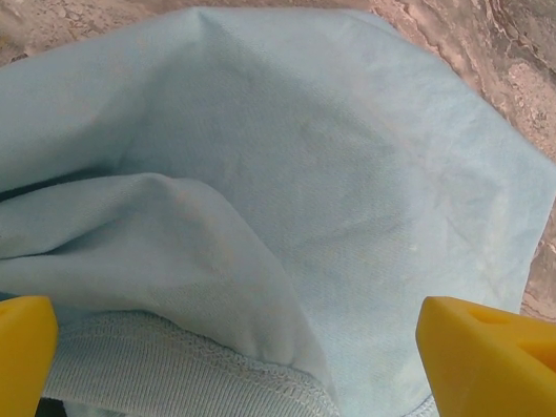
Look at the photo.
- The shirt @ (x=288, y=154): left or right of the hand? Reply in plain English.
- Looks like right.
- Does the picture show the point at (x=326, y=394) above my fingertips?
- No.
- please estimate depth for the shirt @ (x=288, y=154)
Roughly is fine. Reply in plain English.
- Its depth is about 6 inches.
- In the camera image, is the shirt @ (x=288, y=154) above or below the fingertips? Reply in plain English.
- In the camera image, the shirt @ (x=288, y=154) is above the fingertips.
